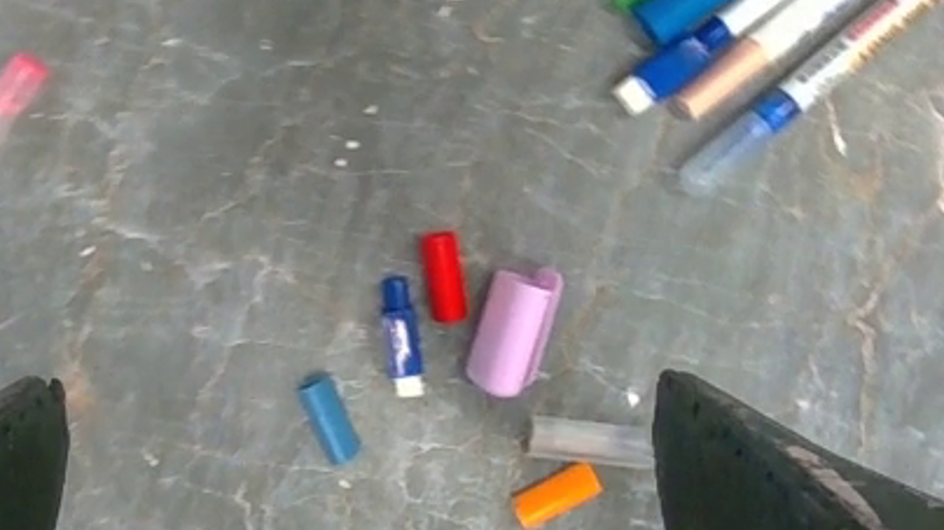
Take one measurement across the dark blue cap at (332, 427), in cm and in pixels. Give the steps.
True span ~ 3.2 cm
Edges: (311, 377), (347, 461)
Span in the image = sqrt((347 - 311)**2 + (461 - 377)**2) = 91 px
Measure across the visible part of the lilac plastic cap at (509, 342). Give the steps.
True span ~ 4.1 cm
Edges: (494, 395), (529, 277)
Span in the image = sqrt((529 - 494)**2 + (395 - 277)**2) = 123 px
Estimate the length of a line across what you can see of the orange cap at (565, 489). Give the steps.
True span ~ 3.1 cm
Edges: (516, 515), (595, 474)
Span in the image = sqrt((595 - 516)**2 + (515 - 474)**2) = 89 px
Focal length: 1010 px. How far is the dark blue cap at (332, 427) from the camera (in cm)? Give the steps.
Depth = focal length * true span / span in the image = 1010 * 3.2 / 91 = 35.5 cm
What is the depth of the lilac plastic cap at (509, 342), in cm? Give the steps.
Depth = focal length * true span / span in the image = 1010 * 4.1 / 123 = 33.7 cm
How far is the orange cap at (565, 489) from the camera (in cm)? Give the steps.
Depth = focal length * true span / span in the image = 1010 * 3.1 / 89 = 35.2 cm
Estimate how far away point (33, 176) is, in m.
0.359
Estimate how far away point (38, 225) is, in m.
0.362
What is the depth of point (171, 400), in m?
0.366
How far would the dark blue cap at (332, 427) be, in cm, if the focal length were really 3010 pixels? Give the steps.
Depth = focal length * true span / span in the image = 3010 * 3.2 / 91 = 105.8 cm
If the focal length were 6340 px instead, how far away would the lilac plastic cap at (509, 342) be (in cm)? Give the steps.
Depth = focal length * true span / span in the image = 6340 * 4.1 / 123 = 211.3 cm
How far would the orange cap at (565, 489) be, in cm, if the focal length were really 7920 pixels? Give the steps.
Depth = focal length * true span / span in the image = 7920 * 3.1 / 89 = 275.9 cm
